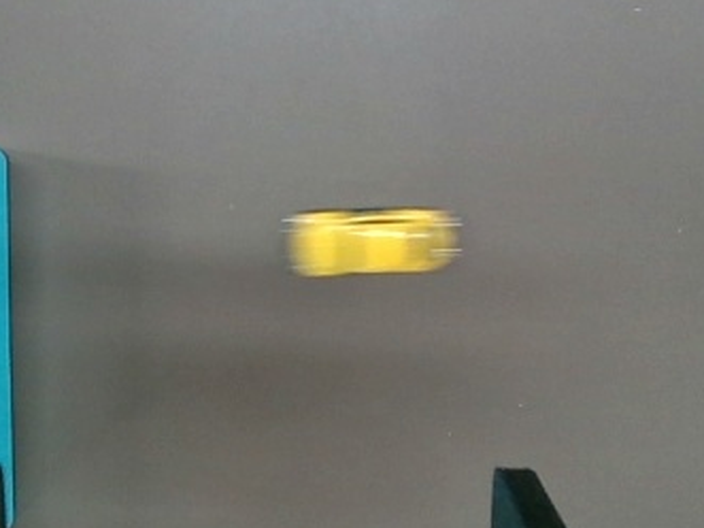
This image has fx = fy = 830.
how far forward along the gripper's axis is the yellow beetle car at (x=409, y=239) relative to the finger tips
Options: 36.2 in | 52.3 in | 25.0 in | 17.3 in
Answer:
17.3 in
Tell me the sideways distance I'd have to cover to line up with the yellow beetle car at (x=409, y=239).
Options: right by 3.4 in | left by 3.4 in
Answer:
right by 3.4 in
